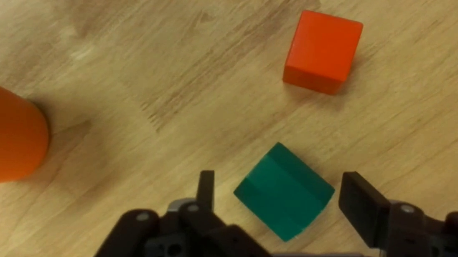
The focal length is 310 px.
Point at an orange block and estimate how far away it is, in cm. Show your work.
Position in the image: (329, 34)
Endpoints: (291, 43), (352, 60)
Apparent size = √((352 - 291)² + (60 - 43)²) = 63 px
Actual size ≈ 3.2 cm
Depth = focal length × actual size / apparent size = 310 × 3.2 / 63 = 15.7 cm
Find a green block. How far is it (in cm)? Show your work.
Position in the image: (284, 192)
Endpoints: (255, 167), (314, 219)
Apparent size = √((314 - 255)² + (219 - 167)²) = 79 px
Actual size ≈ 3.7 cm
Depth = focal length × actual size / apparent size = 310 × 3.7 / 79 = 14.5 cm
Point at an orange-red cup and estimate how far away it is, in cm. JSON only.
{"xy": [0, 125], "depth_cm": 16.0}
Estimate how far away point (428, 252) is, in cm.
8.9
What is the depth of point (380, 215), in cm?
12.7
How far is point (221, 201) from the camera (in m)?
0.189
